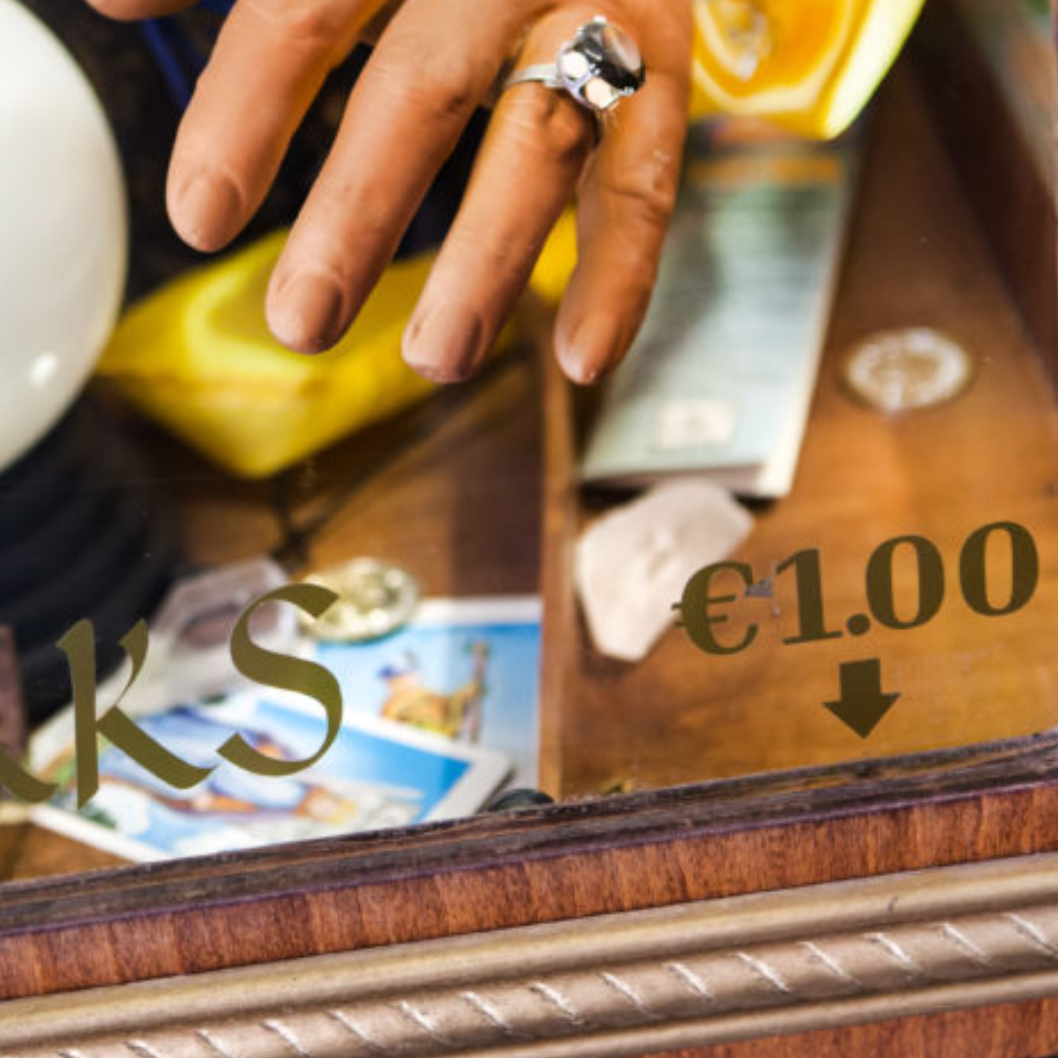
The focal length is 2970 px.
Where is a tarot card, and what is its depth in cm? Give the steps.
Position in the image: (251, 799)
Edge pixels: (35, 808), (507, 767)
Size in pixels = √((507 - 35)² + (808 - 767)²) = 474 px
Physical size ≈ 12.6 cm
Depth = focal length × physical size / size in pixels = 2970 × 12.6 / 474 = 78.9 cm
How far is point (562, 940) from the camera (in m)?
0.785
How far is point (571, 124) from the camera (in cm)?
74.2
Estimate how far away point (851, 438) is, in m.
0.792
